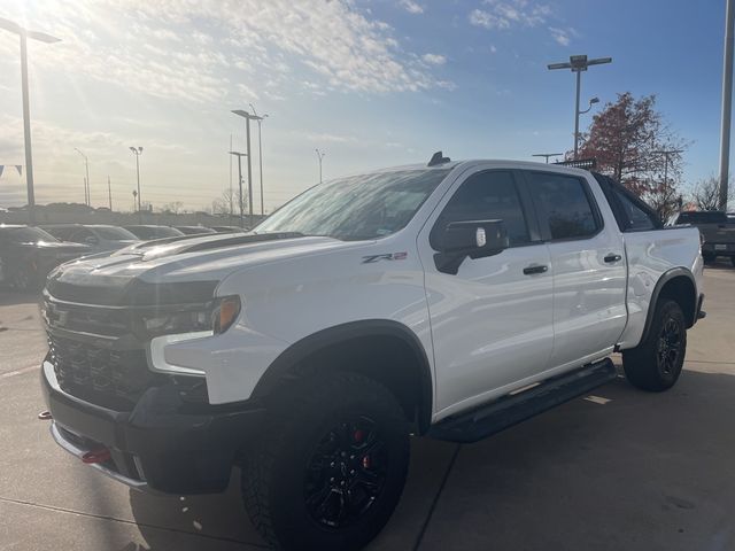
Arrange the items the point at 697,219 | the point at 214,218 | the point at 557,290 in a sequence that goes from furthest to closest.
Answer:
the point at 214,218
the point at 697,219
the point at 557,290

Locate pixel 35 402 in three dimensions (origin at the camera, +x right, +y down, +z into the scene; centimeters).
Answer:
(-286, 109, 500)

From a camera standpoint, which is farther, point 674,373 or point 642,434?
point 674,373

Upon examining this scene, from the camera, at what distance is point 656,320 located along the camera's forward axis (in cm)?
499

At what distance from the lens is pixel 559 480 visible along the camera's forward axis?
3539mm

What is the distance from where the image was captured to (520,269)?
138 inches

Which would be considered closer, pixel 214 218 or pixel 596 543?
pixel 596 543

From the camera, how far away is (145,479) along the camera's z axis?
91.2 inches

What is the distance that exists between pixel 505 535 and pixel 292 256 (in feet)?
5.83

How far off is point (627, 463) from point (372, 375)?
191 centimetres

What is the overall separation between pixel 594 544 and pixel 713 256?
19443mm

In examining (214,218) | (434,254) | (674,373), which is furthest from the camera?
(214,218)

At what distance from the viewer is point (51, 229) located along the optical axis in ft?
53.3

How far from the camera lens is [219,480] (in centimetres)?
234

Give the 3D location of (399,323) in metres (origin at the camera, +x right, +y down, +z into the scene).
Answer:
(0.15, 0.23, 2.82)

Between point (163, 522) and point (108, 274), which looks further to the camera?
point (163, 522)

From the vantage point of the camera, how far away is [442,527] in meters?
3.04

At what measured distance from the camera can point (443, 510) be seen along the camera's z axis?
3.21m

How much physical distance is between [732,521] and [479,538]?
1347 millimetres

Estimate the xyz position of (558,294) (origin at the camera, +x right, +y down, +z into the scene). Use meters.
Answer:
(1.25, 0.12, 3.81)

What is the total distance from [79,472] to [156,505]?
2.41ft

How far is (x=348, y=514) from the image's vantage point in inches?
107

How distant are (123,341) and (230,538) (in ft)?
4.03
